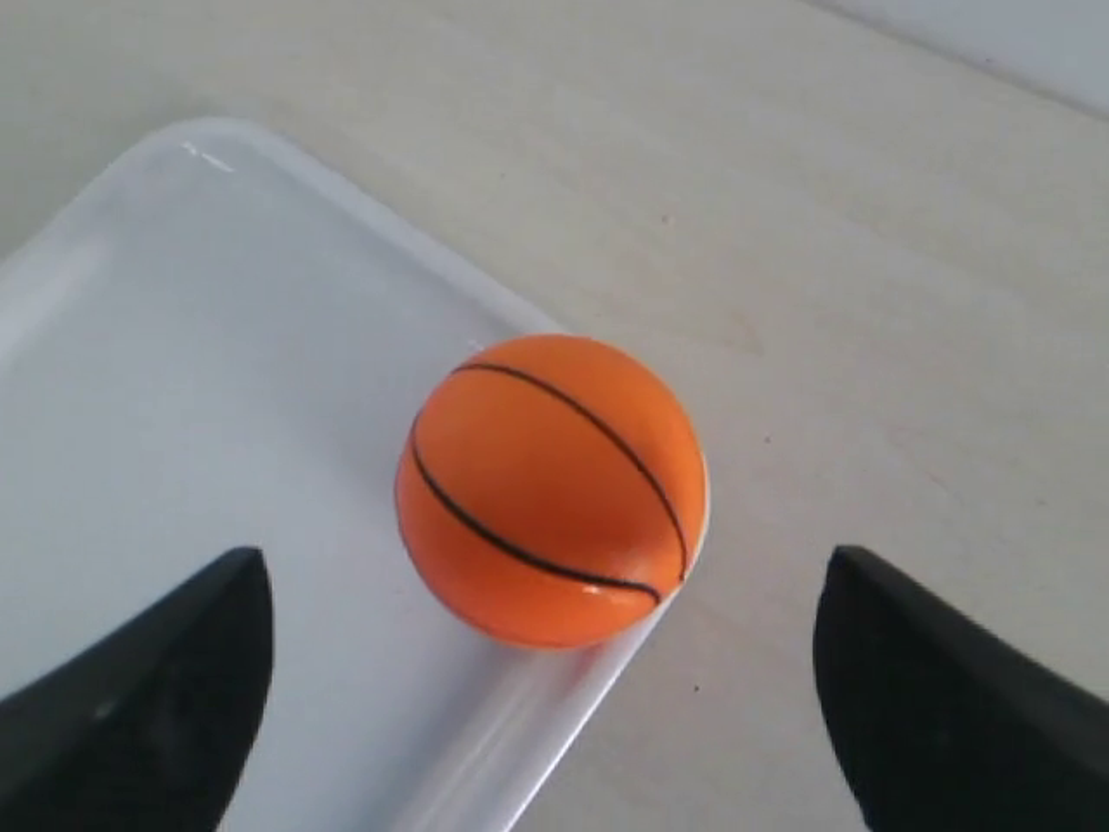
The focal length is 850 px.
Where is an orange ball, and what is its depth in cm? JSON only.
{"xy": [551, 491], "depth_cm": 14.3}
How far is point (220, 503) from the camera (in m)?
0.211
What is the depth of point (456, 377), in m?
0.161
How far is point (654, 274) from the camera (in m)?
0.228
